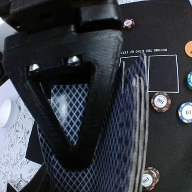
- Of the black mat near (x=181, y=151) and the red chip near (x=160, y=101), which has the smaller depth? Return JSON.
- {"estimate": "black mat"}
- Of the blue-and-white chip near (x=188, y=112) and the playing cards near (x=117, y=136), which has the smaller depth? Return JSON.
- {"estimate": "playing cards"}
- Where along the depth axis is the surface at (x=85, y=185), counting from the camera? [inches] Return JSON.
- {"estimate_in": 3}
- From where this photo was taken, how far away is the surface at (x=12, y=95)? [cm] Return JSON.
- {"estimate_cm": 53}
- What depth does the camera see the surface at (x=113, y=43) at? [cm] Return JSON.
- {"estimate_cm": 6}
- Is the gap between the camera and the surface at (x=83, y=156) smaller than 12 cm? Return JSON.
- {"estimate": true}
